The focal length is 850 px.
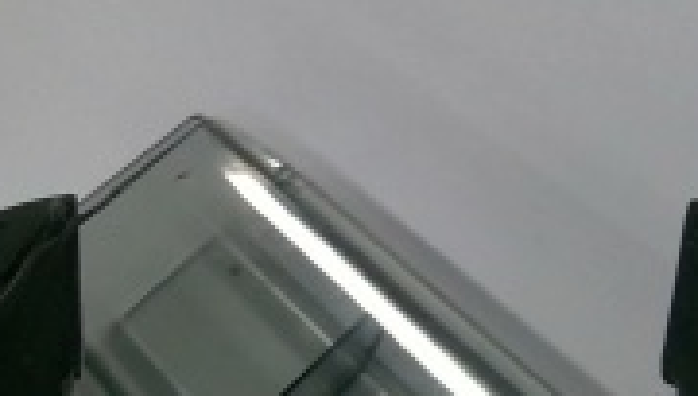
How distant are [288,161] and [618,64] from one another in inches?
4.12

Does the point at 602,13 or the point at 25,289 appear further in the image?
the point at 602,13

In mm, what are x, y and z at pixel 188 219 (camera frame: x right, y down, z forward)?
(-49, 6, 253)

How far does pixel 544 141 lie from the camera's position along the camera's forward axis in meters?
0.251

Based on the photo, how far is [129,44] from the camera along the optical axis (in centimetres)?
29.4

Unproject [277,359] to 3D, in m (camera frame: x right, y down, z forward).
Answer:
(-0.020, 0.043, 0.227)

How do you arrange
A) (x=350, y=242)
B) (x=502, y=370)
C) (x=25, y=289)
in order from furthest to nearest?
(x=350, y=242)
(x=502, y=370)
(x=25, y=289)

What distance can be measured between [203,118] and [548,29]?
0.374ft

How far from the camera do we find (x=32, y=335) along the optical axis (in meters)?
0.081

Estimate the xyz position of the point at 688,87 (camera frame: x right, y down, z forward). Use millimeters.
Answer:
(99, -33, 254)

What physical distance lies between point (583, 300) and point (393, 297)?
0.162 feet

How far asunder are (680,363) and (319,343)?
0.135 m

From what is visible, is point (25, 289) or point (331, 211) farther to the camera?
point (331, 211)

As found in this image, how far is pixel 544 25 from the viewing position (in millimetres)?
273

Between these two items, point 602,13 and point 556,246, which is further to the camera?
point 602,13

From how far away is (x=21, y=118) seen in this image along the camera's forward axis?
0.283m

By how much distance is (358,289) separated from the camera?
0.768 ft

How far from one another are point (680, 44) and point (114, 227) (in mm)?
181

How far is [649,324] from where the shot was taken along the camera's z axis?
8.65 inches

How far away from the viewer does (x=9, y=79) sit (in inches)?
11.55

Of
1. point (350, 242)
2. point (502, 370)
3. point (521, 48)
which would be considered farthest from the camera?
point (521, 48)

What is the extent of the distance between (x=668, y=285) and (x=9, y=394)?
0.616ft

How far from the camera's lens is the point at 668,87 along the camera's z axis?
0.255 m
